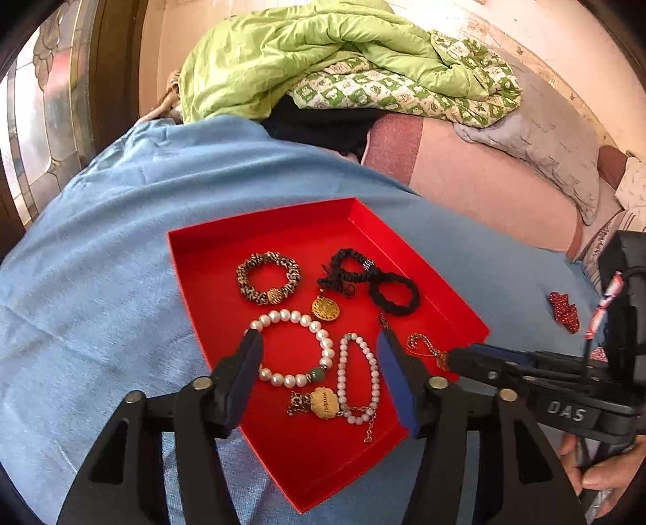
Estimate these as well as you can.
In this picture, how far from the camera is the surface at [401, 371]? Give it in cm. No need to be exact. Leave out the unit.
8
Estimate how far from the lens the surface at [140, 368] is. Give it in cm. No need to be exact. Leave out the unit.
14
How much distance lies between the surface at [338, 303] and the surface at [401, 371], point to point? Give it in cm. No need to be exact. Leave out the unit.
15
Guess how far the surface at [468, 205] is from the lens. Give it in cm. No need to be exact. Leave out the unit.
50
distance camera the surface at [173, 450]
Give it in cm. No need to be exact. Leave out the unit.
11
